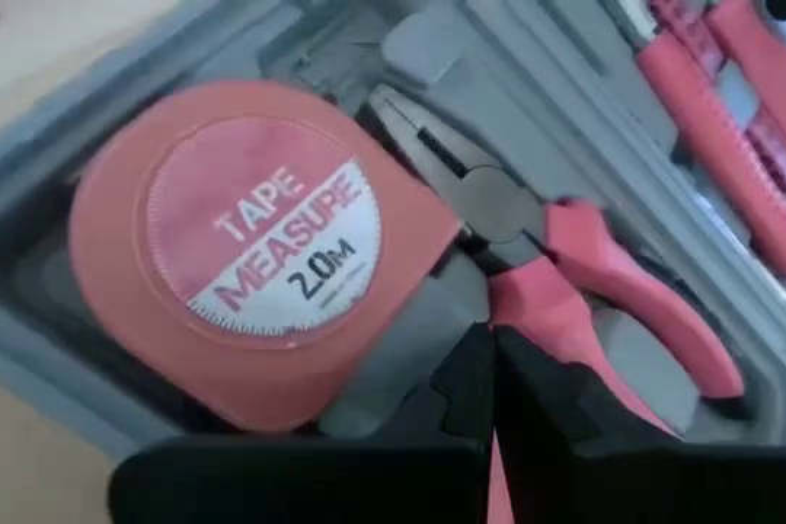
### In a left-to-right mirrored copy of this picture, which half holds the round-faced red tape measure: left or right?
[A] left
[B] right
[B]

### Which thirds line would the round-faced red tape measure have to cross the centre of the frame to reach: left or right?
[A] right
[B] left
[A]

